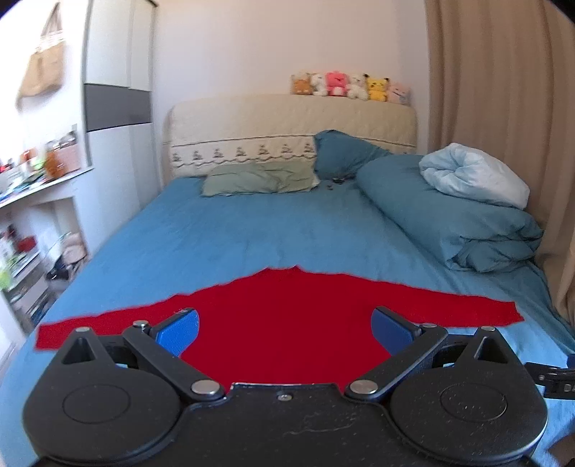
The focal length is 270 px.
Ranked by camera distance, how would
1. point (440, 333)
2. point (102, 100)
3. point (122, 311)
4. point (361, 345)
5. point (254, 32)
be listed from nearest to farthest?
1. point (440, 333)
2. point (361, 345)
3. point (122, 311)
4. point (102, 100)
5. point (254, 32)

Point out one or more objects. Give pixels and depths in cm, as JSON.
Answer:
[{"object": "red long-sleeved sweater", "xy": [284, 316], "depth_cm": 56.2}, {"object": "green pillow", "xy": [259, 177], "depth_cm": 140.4}, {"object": "folded blue duvet", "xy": [449, 219], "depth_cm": 67.8}, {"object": "headboard", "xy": [288, 133], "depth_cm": 166.1}, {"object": "blue bed sheet", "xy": [252, 237], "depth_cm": 92.2}, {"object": "pale pillow", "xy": [474, 176], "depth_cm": 62.4}]

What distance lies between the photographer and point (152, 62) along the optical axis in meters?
1.437

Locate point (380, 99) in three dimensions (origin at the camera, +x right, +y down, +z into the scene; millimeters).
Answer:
(697, -1122, 1642)

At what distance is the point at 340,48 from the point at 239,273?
1802 mm

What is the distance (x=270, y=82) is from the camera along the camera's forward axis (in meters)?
1.587

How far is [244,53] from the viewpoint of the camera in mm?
1489

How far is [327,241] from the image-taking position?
881 mm

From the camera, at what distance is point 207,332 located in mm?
521

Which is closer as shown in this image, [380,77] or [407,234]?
[407,234]

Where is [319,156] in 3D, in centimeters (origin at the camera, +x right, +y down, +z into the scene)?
(21.7, -61.9, 165.0)

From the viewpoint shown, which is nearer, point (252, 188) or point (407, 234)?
point (407, 234)

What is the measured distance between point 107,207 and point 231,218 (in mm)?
675

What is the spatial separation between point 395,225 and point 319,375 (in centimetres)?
74.5

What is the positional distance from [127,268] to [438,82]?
1852 millimetres

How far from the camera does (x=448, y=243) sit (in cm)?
67.7

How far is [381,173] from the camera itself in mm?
1147

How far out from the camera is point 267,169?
144.9 centimetres
